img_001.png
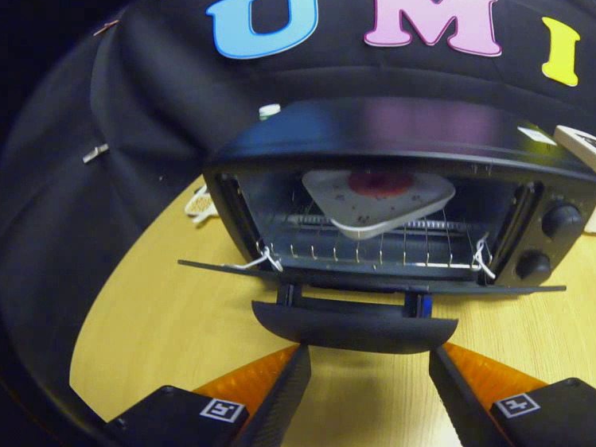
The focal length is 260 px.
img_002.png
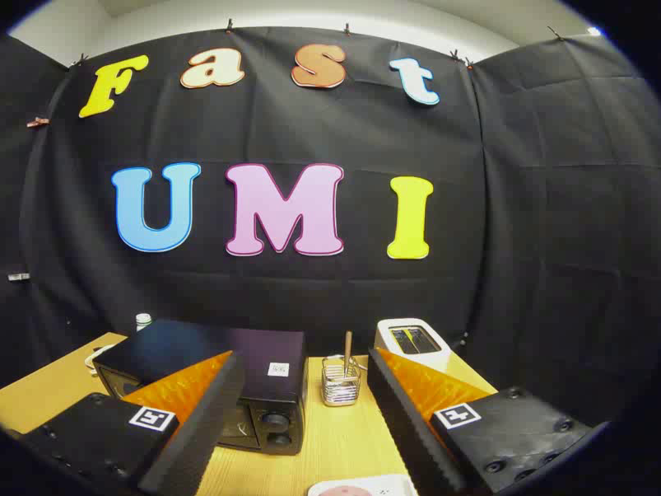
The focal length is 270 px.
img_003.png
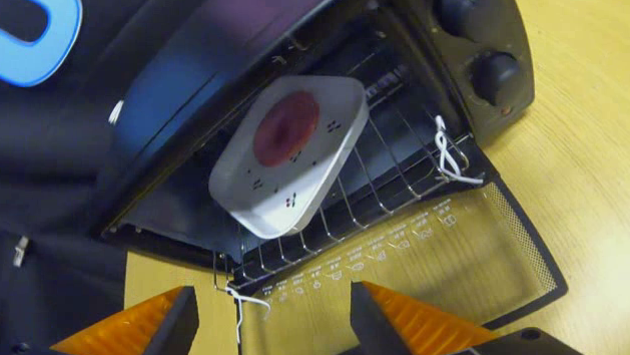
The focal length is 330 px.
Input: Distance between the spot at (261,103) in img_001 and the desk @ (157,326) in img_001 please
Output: 65.1 cm or so.
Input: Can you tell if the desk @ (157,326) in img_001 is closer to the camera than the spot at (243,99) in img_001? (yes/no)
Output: yes
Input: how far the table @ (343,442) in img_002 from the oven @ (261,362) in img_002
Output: It comes to 24.1 cm.
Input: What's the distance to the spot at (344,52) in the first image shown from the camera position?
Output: 52.2 cm or so.
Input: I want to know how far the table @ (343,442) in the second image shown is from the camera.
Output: Its depth is about 36.1 cm.
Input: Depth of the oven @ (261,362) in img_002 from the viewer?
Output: 36.7 cm or so.
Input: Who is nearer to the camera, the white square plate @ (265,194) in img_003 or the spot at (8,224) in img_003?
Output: The closer one is the white square plate @ (265,194) in img_003.
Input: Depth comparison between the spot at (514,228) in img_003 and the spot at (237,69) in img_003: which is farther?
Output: The spot at (514,228) in img_003, I'd say.
